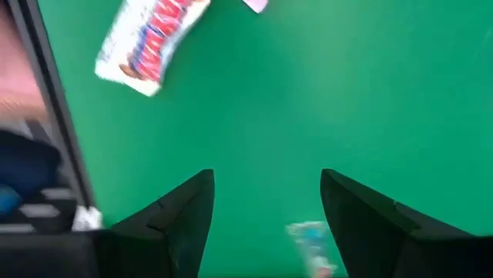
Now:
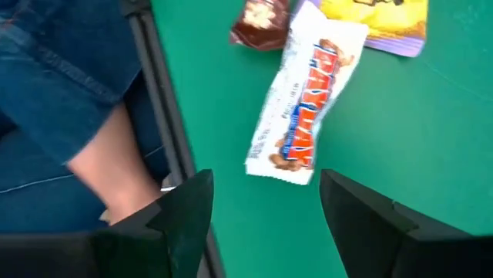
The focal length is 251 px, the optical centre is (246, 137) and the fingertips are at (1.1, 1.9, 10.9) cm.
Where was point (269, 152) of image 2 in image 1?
[119, 61]
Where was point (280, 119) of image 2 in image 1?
[129, 34]
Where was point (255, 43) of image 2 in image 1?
out of view
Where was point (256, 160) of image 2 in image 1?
[106, 63]
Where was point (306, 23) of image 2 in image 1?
out of view
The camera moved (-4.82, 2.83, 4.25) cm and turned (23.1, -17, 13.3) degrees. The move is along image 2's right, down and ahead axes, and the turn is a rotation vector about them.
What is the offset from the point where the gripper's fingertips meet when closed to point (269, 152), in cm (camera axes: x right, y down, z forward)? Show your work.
Same point in image 1: (119, 61)
Lens distortion: small
Without the rotation = (119, 61) rotated by (-23.1, 17, -13.3) degrees = (203, 186)
Parallax in x = 203 − 269 = -66 px
Pixels from centre = 203 − 246 = -43 px
Depth = (focal length × move right − pixels from centre × move ahead) / parallax = (251 × (-4.82) − (-43) × 4.25) / (-66) = (-1209.82 − (-182.75)) / (-66) = -1027.07 / (-66) = 15.6 cm
Right of the camera = (x − centre x) × depth / focal length = (269 − 246) × 15.6 / 251 = 1.4 cm
Down from the camera = (y − centre y) × depth / focal length = (152 − 137) × 15.6 / 251 = 0.9 cm
From the fingertips = (right, down, depth) − fingertips = (1.4, 0.9, 15.6) − (1.1, 1.9, 10.9) = (0.3, -1.0, 4.7) cm
Would closing now pinch that exact spot? no
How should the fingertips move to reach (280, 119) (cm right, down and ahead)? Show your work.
Same point in image 1: (129, 34)
Lens distortion: small
Without the rotation = (129, 34) rotated by (-23.1, 17, -13.3) degrees = (209, 161)
Parallax in x = 209 − 280 = -71 px
Pixels from centre = 209 − 246 = -37 px
Depth = (focal length × move right − pixels from centre × move ahead) / parallax = (251 × (-4.82) − (-37) × 4.25) / (-71) = (-1209.82 − (-157.25)) / (-71) = -1052.57 / (-71) = 14.8 cm
Right of the camera = (x − centre x) × depth / focal length = (280 − 246) × 14.8 / 251 = 2.0 cm
Down from the camera = (y − centre y) × depth / focal length = (119 − 137) × 14.8 / 251 = -1.1 cm
From the fingertips = (right, down, depth) − fingertips = (2.0, -1.1, 14.8) − (1.1, 1.9, 10.9) = (0.9, -3.0, 3.9) cm
Would closing now pinch that exact spot? no
